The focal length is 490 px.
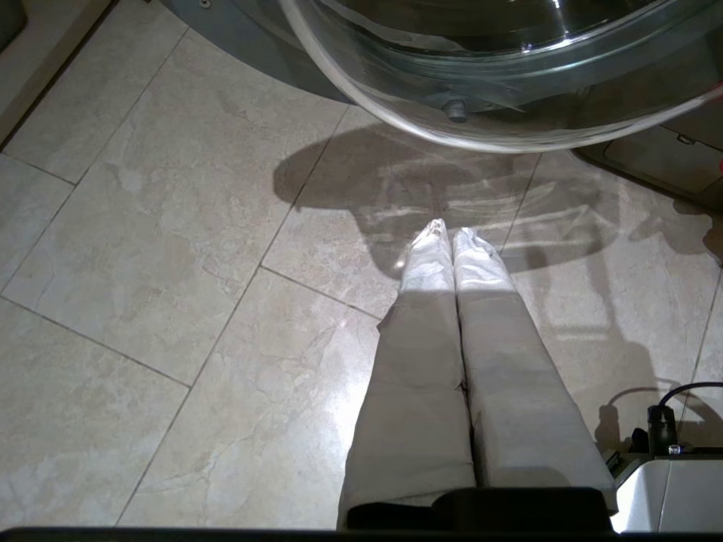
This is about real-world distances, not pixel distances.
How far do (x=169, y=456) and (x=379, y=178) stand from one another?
0.518 m

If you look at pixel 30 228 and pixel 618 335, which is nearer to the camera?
pixel 618 335

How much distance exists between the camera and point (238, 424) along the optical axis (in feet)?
2.338

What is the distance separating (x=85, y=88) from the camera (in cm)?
88.3

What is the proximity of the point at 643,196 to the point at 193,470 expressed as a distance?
80.5cm

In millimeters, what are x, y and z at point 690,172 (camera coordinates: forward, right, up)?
(691, 490, 148)

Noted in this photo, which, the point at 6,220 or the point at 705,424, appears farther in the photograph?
the point at 6,220

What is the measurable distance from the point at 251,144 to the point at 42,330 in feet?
1.388

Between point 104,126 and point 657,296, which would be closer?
point 657,296

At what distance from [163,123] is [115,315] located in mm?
327

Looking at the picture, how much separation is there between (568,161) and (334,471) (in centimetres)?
61.2

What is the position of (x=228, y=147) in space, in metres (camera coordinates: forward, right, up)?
(0.839, -0.219, 0.206)

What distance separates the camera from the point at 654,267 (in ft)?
2.418

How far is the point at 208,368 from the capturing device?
2.421 feet

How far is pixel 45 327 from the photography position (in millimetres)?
771

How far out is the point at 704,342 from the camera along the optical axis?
69.9 centimetres

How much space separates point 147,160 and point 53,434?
43.5cm

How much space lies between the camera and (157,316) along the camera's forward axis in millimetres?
765

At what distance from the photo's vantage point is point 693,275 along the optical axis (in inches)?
28.72

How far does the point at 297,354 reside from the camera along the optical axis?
2.413ft

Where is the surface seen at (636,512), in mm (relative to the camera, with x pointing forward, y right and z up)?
(420, 247, -218)
